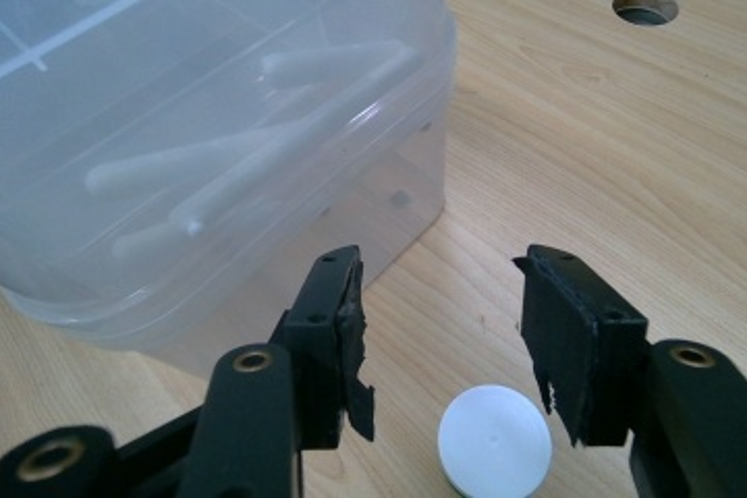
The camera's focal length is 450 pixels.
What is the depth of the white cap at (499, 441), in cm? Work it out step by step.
Real span ≈ 3.9 cm
Endpoints: (438, 441), (550, 441)
Apparent span = 550 − 438 = 112 px
Depth = focal length × real span / apparent span = 450 × 3.9 / 112 = 15.7 cm
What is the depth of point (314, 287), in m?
0.086
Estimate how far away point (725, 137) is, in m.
0.284
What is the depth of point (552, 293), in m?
0.085
